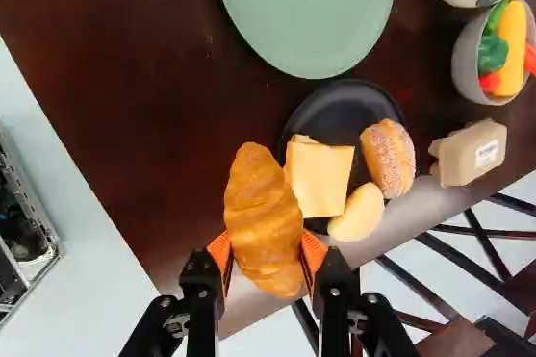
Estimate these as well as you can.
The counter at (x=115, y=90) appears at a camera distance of 26.1 cm.
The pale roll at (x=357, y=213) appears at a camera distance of 37.3 cm.
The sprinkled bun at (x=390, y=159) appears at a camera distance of 35.3 cm.
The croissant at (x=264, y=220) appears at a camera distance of 16.4 cm.
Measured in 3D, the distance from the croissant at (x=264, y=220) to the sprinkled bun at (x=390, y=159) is 28.1 cm.
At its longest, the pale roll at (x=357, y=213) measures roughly 10.8 cm.
